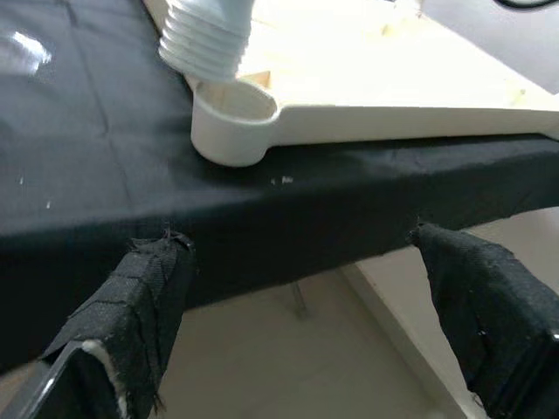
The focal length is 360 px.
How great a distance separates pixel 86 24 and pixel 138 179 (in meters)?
0.167

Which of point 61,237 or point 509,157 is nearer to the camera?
point 61,237

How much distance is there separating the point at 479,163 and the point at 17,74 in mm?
365

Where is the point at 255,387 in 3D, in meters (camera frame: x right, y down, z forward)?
(-0.063, 0.411, 0.811)

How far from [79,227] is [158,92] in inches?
4.36

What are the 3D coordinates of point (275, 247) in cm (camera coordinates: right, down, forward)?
(-0.5, 2.6, 23.8)

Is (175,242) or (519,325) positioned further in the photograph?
(175,242)

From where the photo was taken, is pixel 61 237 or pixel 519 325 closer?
pixel 519 325

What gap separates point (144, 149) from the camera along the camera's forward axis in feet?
0.625

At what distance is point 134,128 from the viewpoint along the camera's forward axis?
0.652 feet

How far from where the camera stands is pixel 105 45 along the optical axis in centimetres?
25.1

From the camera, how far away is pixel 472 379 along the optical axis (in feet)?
0.245

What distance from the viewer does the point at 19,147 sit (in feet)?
0.539

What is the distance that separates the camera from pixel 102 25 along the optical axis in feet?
0.883

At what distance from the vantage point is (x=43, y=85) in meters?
0.200

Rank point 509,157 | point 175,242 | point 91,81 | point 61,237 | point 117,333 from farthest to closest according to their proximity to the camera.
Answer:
point 509,157, point 91,81, point 61,237, point 175,242, point 117,333

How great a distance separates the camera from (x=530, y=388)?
62mm

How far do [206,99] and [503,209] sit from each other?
381mm

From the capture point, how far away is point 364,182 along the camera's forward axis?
251 millimetres

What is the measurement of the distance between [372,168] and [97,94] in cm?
19.0

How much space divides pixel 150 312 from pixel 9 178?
12.6cm

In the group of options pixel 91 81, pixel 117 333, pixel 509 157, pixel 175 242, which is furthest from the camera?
pixel 509 157

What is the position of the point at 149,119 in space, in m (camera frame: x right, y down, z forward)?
(-0.079, -0.053, 0.209)
